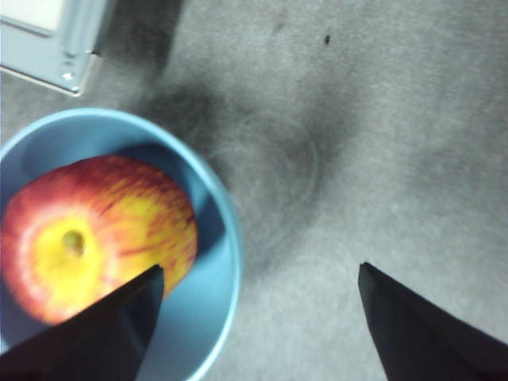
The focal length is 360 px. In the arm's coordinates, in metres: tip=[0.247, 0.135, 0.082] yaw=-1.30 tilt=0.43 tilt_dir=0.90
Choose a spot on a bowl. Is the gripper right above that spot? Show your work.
Bowl: at (196, 313)
Going straight down, the gripper lands at: (292, 244)
Error right in the picture ≈ -0.042 m
Error up in the picture ≈ -0.030 m
Picture right, in the arm's axes = (cos(yaw), sin(yaw)) = (cos(-1.30), sin(-1.30)) = (0.267, -0.964)
Picture up, in the arm's axes = (-sin(yaw), cos(yaw)) = (0.964, 0.267)
Move = error right · picture right + error up · picture up = -0.042 · (0.267, -0.964) + (-0.030) · (0.964, 0.267) = (-0.040, 0.032) m
Goal = tip + move = (0.247, 0.135) + (-0.040, 0.032) = (0.207, 0.167) m
Length of the move = √((-0.040)² + 0.032²) = 0.051 m
Lined up (within 0.02 m)? 0.051 ≥ 0.02, so no
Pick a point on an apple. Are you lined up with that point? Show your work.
Apple: at (101, 218)
Going straight down, the gripper lands at: (292, 244)
Error right in the picture ≈ -0.059 m
Error up in the picture ≈ 0.019 m
Picture right, in the arm's axes = (cos(yaw), sin(yaw)) = (cos(-1.30), sin(-1.30)) = (0.267, -0.964)
Picture up, in the arm's axes = (-sin(yaw), cos(yaw)) = (0.964, 0.267)
Move = error right · picture right + error up · picture up = -0.059 · (0.267, -0.964) + 0.019 · (0.964, 0.267) = (0.003, 0.062) m
Goal = tip + move = (0.247, 0.135) + (0.003, 0.062) = (0.250, 0.197) m
Length of the move = √(0.003² + 0.062²) = 0.062 m
Lined up (within 0.02 m)? 0.062 ≥ 0.02, so no
